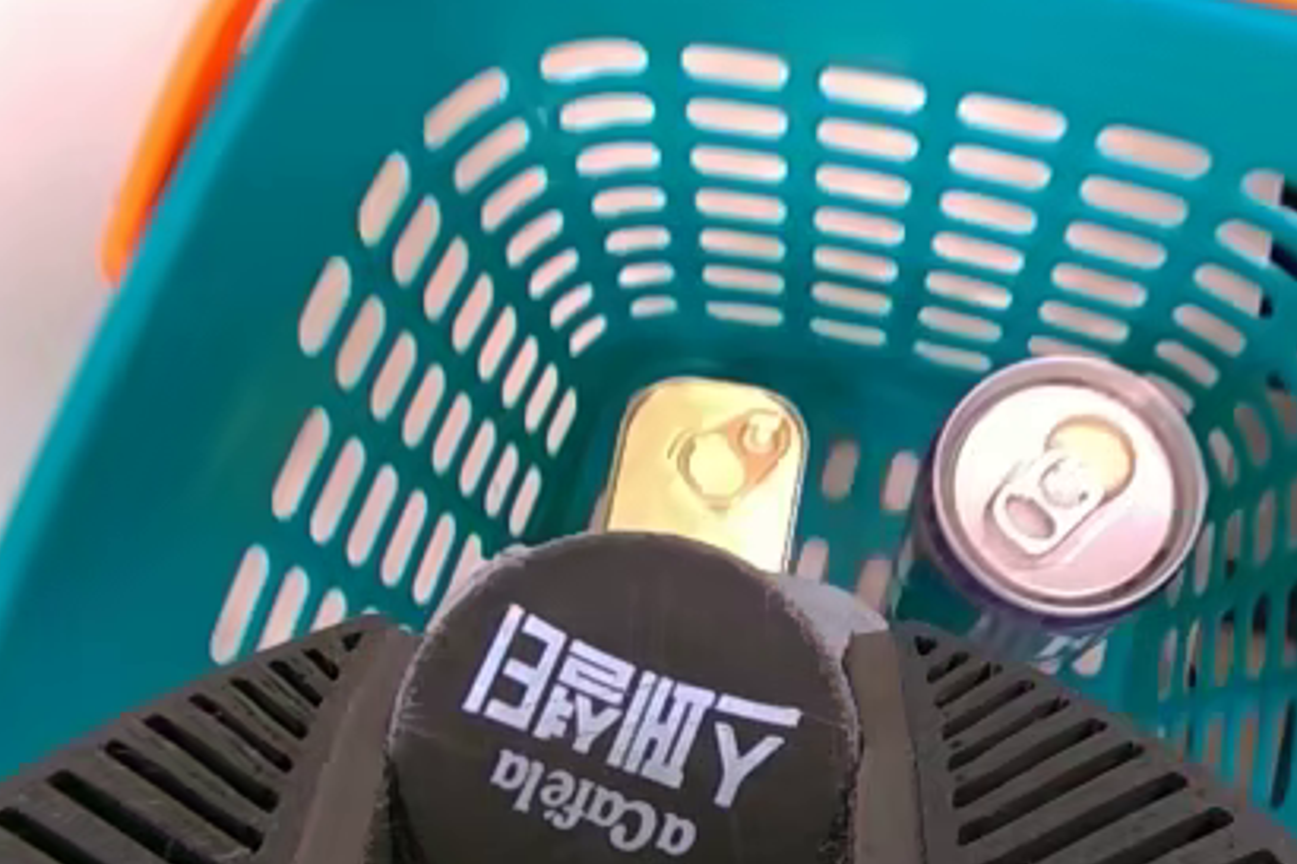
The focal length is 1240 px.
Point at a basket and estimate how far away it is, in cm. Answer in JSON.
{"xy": [64, 609], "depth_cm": 21.1}
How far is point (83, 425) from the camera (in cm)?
20.8
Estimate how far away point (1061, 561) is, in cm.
24.9
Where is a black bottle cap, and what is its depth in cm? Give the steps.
Pixel: (627, 862)
Edges: (393, 767), (852, 767)
Size in the image = 852 - 393 = 459 px
Real size ≈ 3.8 cm
Depth = focal length · real size / size in the image = 1240 · 3.8 / 459 = 10.3 cm
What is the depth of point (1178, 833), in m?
0.090
